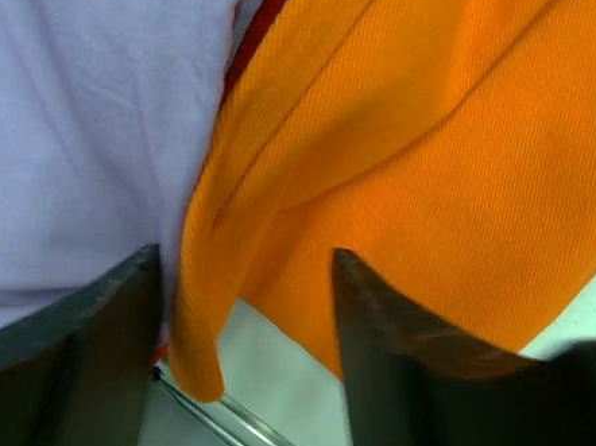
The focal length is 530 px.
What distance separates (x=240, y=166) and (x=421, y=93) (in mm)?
73

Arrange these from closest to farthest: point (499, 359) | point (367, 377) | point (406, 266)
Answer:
point (499, 359) < point (367, 377) < point (406, 266)

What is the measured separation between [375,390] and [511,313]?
0.426 ft

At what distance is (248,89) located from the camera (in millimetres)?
117

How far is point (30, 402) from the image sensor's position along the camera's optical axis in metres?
0.068

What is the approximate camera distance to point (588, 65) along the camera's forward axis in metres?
0.182

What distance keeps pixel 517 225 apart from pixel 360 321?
0.116 meters

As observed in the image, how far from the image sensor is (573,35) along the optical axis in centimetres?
18.2

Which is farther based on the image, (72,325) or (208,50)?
(208,50)

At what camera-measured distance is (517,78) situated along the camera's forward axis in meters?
0.191

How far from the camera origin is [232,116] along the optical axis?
0.390 feet

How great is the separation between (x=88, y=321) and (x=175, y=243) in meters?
0.040

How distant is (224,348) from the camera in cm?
26.0

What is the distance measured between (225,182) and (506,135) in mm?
118

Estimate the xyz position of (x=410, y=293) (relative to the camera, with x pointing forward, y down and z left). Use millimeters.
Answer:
(220, 28, -46)

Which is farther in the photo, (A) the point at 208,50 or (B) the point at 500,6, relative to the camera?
(B) the point at 500,6

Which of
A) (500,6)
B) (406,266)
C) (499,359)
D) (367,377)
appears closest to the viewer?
(499,359)

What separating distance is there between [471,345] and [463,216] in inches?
5.17

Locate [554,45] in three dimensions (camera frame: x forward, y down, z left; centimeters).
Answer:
(18.4, -6.2, -8.9)

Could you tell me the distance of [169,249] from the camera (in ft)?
0.428

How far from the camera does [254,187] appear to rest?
133mm

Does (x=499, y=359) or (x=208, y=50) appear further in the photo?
(x=208, y=50)

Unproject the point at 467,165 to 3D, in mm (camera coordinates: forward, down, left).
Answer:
(203, -22, -64)
